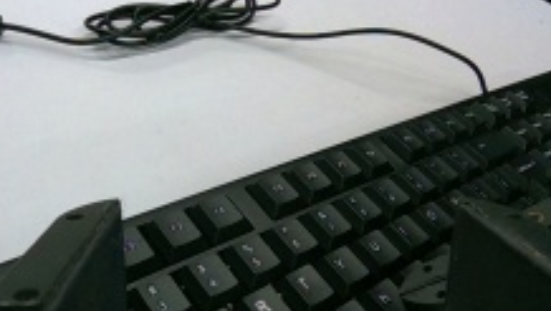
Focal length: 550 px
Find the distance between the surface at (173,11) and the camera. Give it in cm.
32.6 centimeters
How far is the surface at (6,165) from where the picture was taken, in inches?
8.6 inches
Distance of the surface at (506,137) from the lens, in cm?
30.0 centimeters
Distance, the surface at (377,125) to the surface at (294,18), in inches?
4.7 inches
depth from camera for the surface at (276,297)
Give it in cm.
17.8 centimeters
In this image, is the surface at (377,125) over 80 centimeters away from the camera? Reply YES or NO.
NO
